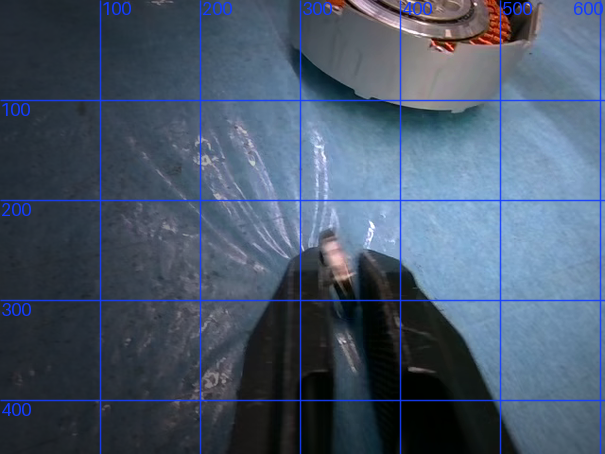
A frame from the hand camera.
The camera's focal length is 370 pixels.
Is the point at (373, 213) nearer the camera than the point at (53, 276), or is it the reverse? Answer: point at (53, 276)
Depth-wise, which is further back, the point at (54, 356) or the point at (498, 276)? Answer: point at (498, 276)
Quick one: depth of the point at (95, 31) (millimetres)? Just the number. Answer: 134
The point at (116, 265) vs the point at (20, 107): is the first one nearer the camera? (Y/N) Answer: Y.
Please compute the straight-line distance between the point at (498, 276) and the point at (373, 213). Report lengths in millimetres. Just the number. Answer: 39
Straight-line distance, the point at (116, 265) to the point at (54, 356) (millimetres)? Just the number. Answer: 23
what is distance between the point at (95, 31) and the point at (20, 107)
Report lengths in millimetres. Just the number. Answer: 43
